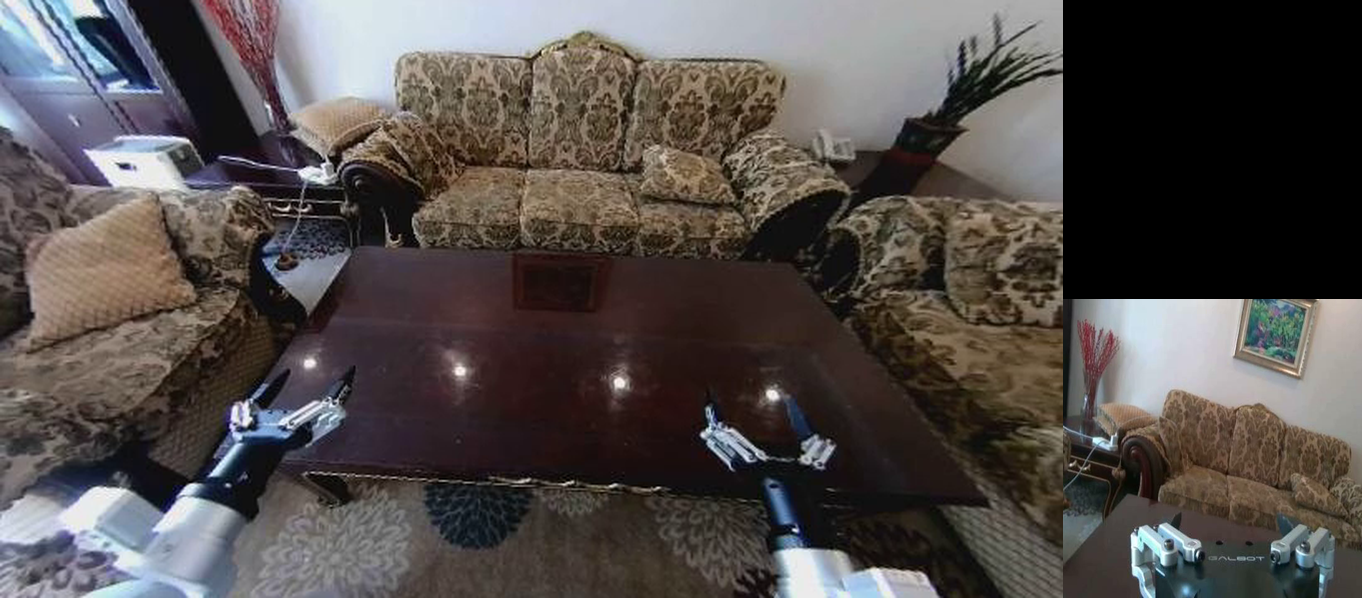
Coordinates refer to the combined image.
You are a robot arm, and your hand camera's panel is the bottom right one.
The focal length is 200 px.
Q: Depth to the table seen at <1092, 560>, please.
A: 670 mm.
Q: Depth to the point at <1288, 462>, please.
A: 2075 mm.
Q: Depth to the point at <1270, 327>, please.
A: 2218 mm.
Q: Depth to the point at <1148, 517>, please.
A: 976 mm.
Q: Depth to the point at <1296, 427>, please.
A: 2136 mm.
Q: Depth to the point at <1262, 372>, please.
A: 2301 mm.
